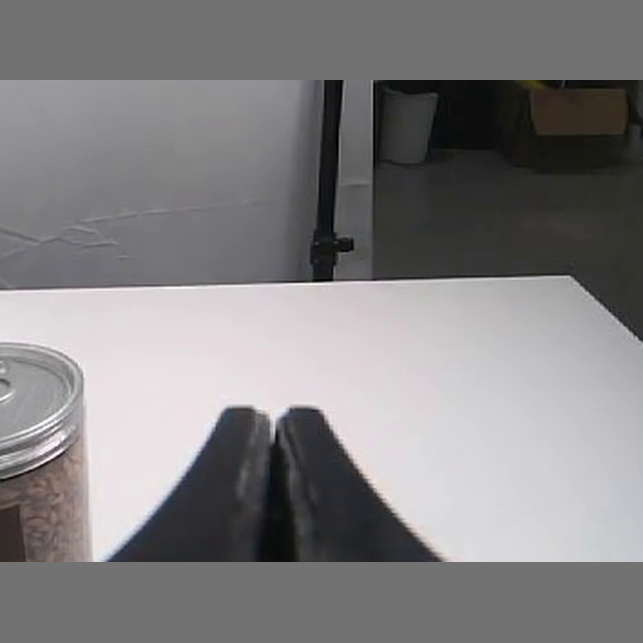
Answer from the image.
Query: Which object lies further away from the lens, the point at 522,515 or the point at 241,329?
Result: point at 241,329
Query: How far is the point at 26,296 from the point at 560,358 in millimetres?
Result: 393
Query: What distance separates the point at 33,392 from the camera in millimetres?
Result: 329
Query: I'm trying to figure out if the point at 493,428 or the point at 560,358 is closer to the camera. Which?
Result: point at 493,428
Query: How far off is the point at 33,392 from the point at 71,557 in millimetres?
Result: 66
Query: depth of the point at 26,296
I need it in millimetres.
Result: 669
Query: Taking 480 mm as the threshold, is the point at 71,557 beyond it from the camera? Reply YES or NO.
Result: NO
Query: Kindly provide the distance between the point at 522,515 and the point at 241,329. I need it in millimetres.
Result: 249
